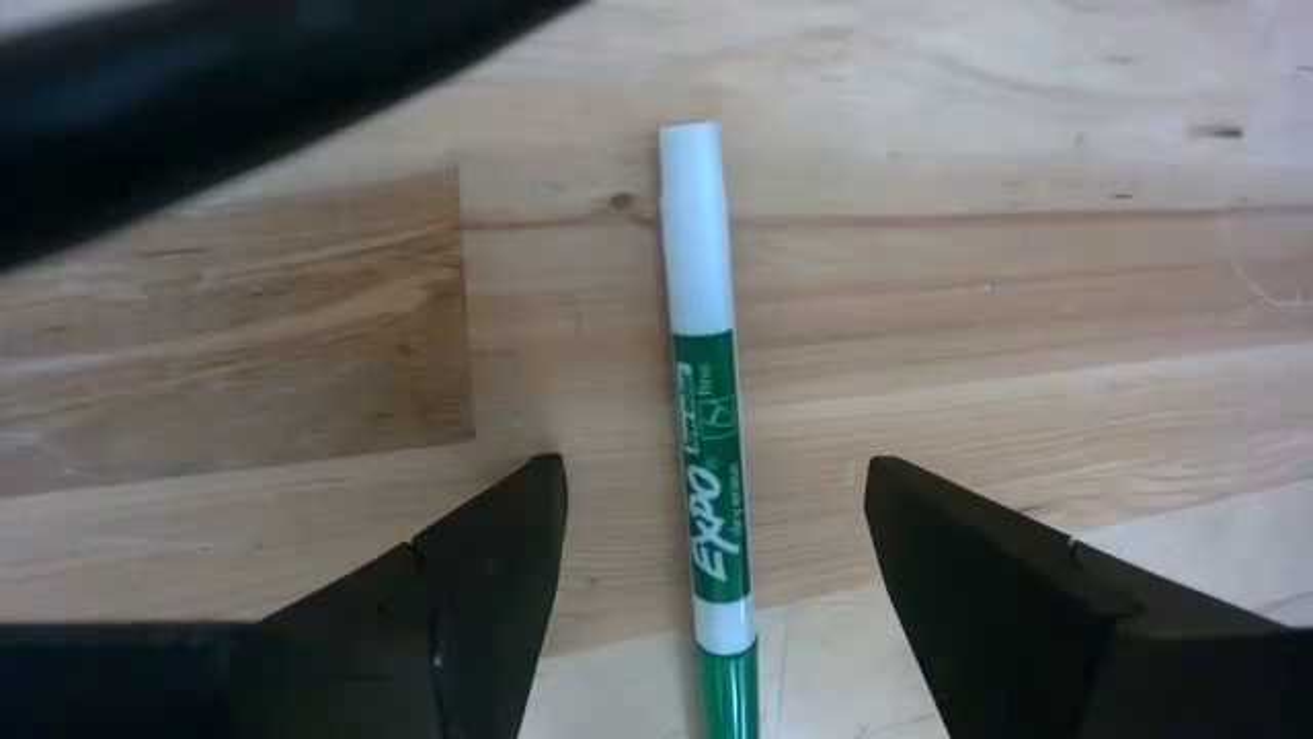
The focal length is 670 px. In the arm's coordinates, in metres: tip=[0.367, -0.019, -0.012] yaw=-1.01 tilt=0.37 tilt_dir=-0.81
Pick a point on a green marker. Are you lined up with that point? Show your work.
Green marker: at (698, 444)
Spot straight below the gripper: (722, 492)
Gap right in the picture: about -0.008 m
Gap up in the picture: about 0.012 m
Picture right, in the arm's axes = (cos(yaw), sin(yaw)) = (cos(-1.01), sin(-1.01)) = (0.532, -0.847)
Picture up, in the arm's axes = (-sin(yaw), cos(yaw)) = (0.847, 0.532)
Move = gap right * picture right + gap up * picture up = -0.008 * (0.532, -0.847) + 0.012 * (0.847, 0.532) = (0.006, 0.013) m
New position = tip + move = (0.367, -0.019) + (0.006, 0.013) = (0.373, -0.006) m
Distance to move = sqrt(0.006^2 + 0.013^2) = 0.014 m
Lined up (within 0.02 m)? 0.014 < 0.02, so yes
